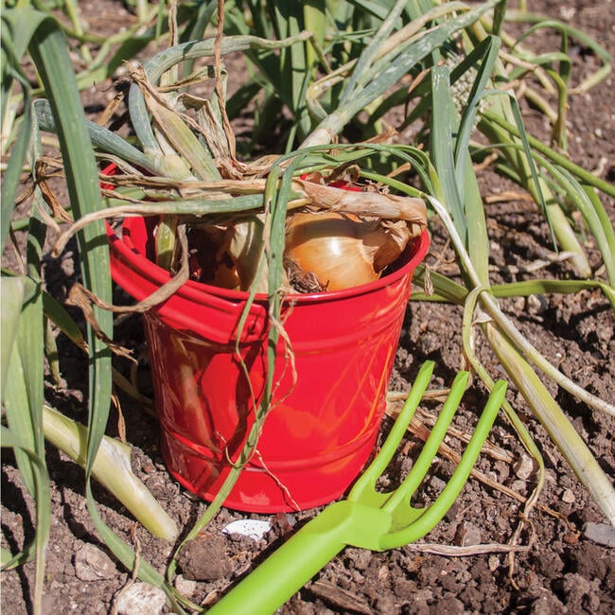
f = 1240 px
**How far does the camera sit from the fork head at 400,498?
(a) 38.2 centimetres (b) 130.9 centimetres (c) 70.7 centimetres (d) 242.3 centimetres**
c

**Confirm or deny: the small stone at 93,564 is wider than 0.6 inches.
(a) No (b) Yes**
b

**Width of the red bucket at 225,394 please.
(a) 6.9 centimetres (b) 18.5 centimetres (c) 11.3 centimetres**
b

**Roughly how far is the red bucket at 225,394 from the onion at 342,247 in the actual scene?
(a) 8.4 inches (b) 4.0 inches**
b

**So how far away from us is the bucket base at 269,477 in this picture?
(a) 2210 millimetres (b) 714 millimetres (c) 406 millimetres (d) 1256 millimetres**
b

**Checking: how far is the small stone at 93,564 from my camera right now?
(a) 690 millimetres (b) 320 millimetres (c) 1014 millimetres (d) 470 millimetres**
a

